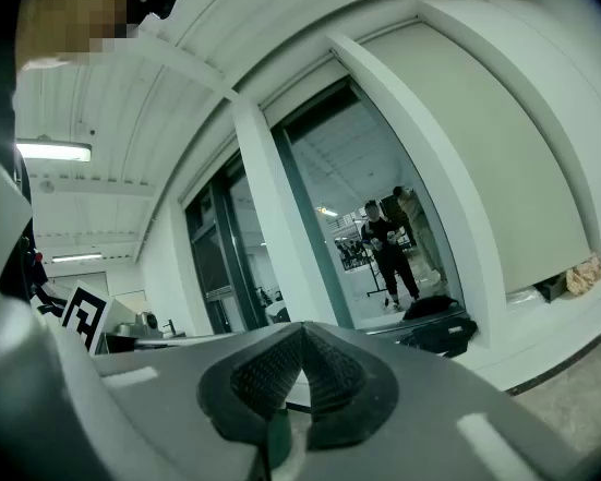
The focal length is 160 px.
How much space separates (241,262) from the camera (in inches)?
60.16

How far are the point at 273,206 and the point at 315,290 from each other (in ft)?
1.710

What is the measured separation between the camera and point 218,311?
1791 millimetres

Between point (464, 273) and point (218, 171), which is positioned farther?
point (218, 171)

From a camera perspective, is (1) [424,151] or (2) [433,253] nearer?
(1) [424,151]

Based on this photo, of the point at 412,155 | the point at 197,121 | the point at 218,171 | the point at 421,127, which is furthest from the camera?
the point at 218,171

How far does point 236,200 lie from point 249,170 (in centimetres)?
74.4

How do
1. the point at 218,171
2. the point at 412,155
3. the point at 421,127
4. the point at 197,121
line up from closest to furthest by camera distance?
the point at 421,127 → the point at 412,155 → the point at 197,121 → the point at 218,171

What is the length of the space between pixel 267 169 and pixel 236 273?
986 millimetres

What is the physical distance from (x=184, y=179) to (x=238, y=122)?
3.612 ft

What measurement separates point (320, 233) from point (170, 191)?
2.025m

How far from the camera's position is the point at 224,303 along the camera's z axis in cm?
177.4

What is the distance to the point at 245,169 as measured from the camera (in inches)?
40.90

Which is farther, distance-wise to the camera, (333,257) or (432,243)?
(432,243)

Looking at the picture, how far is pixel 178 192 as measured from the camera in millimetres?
1851

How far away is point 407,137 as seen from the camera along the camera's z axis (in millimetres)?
684

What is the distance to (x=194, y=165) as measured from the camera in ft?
5.213

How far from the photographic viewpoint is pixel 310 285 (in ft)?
2.751

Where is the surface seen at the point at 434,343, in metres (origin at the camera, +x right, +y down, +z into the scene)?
(0.597, 0.460, 0.536)

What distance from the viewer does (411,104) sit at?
0.505m

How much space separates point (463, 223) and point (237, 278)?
162.2cm

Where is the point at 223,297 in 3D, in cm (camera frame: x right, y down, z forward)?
(-81.6, 58.8, 160.8)

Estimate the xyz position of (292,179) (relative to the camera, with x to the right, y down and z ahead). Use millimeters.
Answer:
(-66, -507, 1333)
